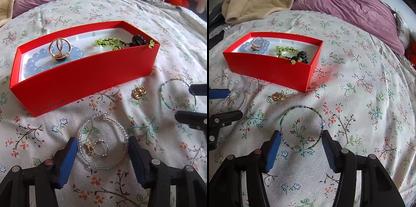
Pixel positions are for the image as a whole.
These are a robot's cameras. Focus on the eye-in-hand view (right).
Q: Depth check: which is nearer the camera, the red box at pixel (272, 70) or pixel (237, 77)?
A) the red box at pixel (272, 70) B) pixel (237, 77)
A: A) the red box at pixel (272, 70)
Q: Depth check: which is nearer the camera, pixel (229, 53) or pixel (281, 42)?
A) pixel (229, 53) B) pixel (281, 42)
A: A) pixel (229, 53)
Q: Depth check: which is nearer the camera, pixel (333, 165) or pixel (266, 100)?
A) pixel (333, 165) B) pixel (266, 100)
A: A) pixel (333, 165)
